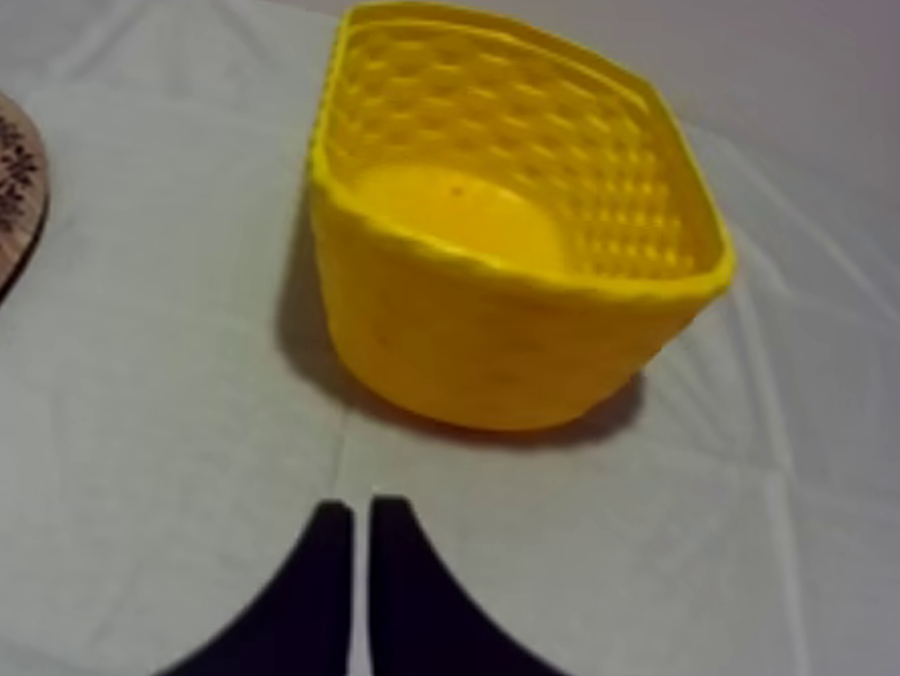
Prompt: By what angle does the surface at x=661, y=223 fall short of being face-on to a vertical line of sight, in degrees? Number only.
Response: 79

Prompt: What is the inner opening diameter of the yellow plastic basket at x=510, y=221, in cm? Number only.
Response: 21.5

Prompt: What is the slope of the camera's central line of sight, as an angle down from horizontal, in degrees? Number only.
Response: 44

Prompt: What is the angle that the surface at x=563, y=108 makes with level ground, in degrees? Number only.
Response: 82

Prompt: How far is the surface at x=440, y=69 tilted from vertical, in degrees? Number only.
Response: 5

